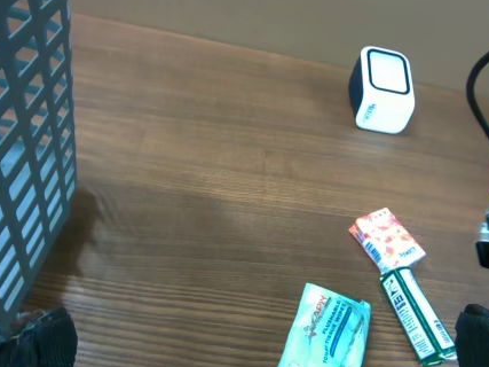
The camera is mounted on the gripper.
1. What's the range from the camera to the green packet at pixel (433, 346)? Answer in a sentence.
The green packet at pixel (433, 346) appears at a camera distance of 353 mm.
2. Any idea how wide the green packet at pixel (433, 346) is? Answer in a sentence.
The green packet at pixel (433, 346) is approximately 34 mm in width.
